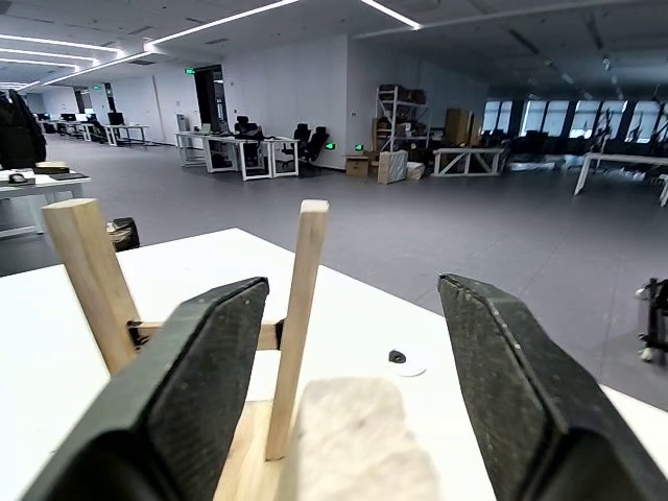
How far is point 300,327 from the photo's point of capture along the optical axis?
0.676 feet

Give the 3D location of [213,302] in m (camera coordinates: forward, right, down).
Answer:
(0.072, -0.029, 0.008)

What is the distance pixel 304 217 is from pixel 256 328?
0.09 metres

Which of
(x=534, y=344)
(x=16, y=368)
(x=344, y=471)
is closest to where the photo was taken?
(x=534, y=344)

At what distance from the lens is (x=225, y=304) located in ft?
0.25

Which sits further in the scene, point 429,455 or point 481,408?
point 429,455

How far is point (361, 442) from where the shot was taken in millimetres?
306

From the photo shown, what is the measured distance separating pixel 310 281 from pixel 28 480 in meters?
0.33

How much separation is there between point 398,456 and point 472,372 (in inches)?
10.40

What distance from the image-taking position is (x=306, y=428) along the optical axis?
1.043 ft

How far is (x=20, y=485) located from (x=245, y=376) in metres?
0.35

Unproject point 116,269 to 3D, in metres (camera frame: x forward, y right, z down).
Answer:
(0.205, -0.146, 0.002)

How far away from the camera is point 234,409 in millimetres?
78

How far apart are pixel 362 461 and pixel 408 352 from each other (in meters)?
0.17

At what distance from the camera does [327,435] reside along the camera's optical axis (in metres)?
0.31

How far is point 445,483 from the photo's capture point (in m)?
0.27

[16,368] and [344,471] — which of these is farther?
[16,368]

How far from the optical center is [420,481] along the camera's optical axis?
27.4cm

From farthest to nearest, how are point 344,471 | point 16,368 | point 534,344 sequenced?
point 16,368
point 344,471
point 534,344

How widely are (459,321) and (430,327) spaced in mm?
425

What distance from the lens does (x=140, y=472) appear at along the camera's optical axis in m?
0.05

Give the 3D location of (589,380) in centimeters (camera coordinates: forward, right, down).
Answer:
(5.5, 4.3, 2.0)
